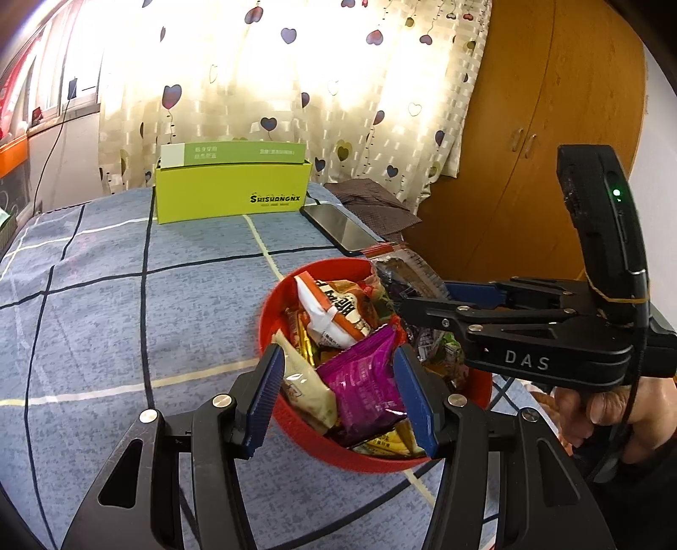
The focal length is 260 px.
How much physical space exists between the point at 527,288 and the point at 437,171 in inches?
36.57

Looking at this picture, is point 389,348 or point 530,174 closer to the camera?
point 389,348

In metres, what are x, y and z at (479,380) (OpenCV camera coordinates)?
(0.135, 0.091, 0.208)

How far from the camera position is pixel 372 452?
15.6 centimetres

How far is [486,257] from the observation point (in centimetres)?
86.8

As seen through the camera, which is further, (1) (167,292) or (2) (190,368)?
(1) (167,292)

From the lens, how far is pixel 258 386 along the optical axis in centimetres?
8.3

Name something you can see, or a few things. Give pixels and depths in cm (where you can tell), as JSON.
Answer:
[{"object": "red bowl", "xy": [271, 305], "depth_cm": 21.4}, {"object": "black phone", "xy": [342, 229], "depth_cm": 44.0}, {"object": "wooden wardrobe", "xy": [549, 127]}, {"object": "yellow-green open box", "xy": [232, 194], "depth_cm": 38.7}, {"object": "purple packet", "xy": [363, 380], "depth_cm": 13.9}]

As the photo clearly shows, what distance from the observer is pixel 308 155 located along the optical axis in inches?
30.22

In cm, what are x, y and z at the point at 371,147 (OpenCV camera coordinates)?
(12.7, -49.7, 85.3)

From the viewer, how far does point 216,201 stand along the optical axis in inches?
14.85

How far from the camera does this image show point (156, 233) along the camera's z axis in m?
0.322

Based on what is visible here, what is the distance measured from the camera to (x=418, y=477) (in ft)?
0.538

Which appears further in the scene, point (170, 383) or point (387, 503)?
point (170, 383)

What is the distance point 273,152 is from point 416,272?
1.061ft

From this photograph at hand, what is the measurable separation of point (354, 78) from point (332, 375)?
0.814 m

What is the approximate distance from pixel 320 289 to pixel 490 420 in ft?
0.516

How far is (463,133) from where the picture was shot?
81.7cm
